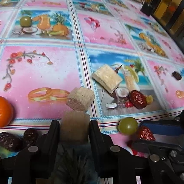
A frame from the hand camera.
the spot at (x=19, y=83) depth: 0.156 m.
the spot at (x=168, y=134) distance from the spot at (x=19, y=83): 0.202 m.
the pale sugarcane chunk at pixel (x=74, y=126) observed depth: 0.112 m.
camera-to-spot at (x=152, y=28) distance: 0.452 m.
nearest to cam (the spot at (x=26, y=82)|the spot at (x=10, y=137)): The spot at (x=10, y=137).
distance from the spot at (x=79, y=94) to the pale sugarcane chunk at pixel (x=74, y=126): 0.045 m.
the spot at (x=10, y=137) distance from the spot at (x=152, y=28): 0.564 m.
